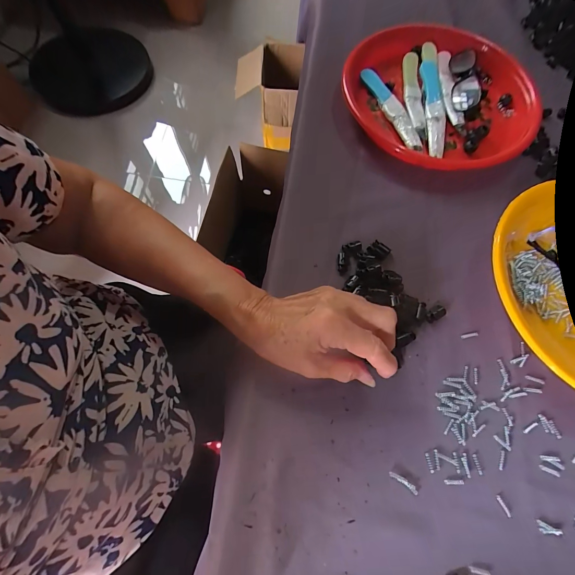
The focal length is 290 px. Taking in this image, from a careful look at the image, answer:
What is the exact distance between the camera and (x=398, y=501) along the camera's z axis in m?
0.25

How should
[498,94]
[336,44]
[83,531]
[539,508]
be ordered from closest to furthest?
[83,531]
[539,508]
[498,94]
[336,44]

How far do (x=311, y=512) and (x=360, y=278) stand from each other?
8.41 inches

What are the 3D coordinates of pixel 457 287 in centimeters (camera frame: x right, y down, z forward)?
(18.6, 0.0, 31.8)

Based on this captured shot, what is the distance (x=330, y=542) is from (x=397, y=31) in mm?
619

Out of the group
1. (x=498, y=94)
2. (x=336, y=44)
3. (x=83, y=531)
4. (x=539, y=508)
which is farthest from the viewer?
(x=336, y=44)

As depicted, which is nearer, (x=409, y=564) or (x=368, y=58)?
(x=409, y=564)

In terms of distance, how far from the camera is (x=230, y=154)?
0.68 meters

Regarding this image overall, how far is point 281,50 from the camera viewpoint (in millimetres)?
945

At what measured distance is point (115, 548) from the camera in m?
0.26

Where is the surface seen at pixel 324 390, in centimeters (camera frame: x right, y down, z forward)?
(3.5, 9.7, 27.4)

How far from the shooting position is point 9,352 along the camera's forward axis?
173 mm

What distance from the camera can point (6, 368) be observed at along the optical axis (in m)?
0.17

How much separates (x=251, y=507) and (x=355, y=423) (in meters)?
0.11

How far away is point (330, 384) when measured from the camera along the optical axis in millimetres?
276

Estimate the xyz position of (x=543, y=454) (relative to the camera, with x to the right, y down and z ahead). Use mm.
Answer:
(230, 150, 263)

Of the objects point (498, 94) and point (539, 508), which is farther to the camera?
point (498, 94)

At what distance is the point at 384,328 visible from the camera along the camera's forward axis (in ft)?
0.76

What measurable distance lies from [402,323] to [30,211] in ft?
1.08

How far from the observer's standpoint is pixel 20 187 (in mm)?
208

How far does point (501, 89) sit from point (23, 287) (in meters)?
0.59

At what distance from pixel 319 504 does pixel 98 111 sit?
1551 millimetres

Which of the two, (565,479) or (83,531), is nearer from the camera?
(83,531)
